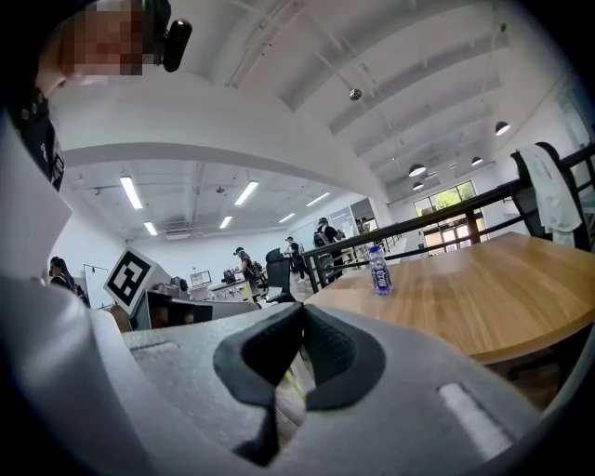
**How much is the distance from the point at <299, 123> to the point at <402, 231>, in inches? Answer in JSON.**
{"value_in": 105.0}

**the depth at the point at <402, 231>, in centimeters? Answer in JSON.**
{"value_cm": 92.0}

